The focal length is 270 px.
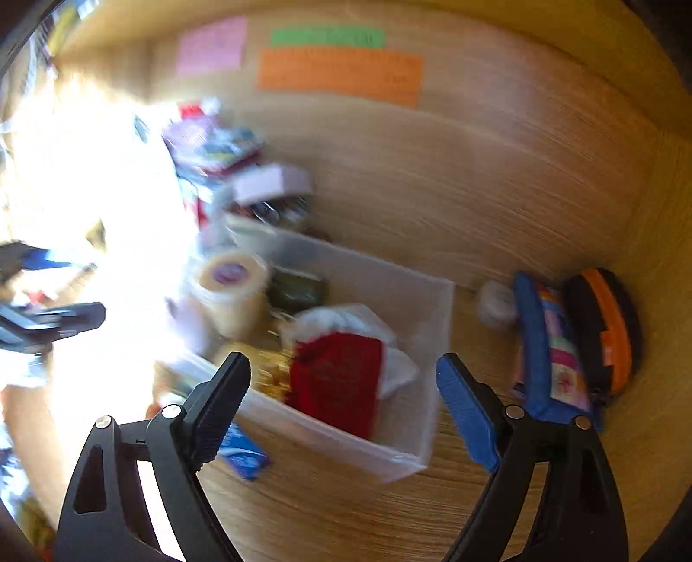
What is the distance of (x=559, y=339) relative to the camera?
20.6 cm

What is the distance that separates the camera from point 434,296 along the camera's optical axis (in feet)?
0.80

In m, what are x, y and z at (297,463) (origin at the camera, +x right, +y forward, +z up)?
(-0.036, 0.170, -0.136)

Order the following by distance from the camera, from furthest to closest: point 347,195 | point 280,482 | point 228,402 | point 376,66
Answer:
point 347,195
point 376,66
point 280,482
point 228,402

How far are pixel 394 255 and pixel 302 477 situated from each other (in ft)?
0.96

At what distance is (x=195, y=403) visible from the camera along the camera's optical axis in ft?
0.22

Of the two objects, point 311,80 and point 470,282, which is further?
point 470,282

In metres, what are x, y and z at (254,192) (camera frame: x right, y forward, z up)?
(-0.107, 0.295, 0.112)

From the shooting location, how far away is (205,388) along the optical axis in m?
0.08

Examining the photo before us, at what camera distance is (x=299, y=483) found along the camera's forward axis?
158 mm

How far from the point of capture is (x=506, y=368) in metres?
0.26

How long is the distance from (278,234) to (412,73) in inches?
9.17

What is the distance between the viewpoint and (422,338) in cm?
25.2

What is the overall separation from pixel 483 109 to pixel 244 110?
0.31 m

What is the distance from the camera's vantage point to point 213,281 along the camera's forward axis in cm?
20.9

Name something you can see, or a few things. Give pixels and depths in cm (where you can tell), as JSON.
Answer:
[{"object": "red pouch", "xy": [337, 381], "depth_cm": 17.7}, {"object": "clear plastic bin", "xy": [329, 437]}, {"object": "striped pencil case", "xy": [554, 346], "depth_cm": 20.1}]

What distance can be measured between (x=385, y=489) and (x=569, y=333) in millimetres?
242
